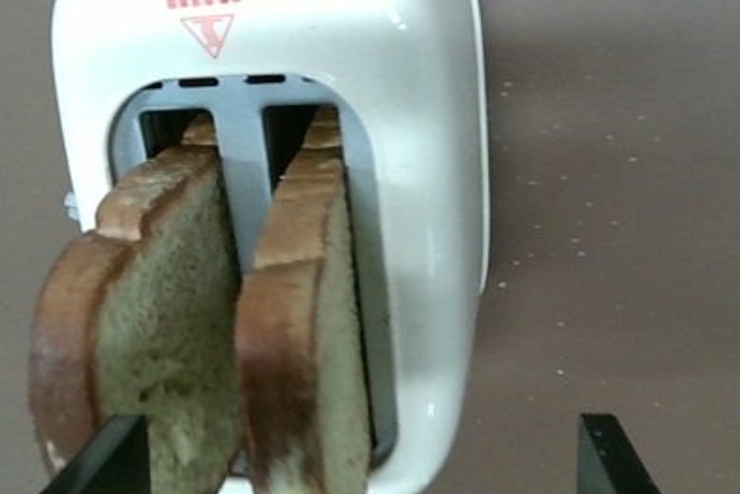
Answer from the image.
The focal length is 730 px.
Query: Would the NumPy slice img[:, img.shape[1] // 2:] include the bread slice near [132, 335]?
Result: no
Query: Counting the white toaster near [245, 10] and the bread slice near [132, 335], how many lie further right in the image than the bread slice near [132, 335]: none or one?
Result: one
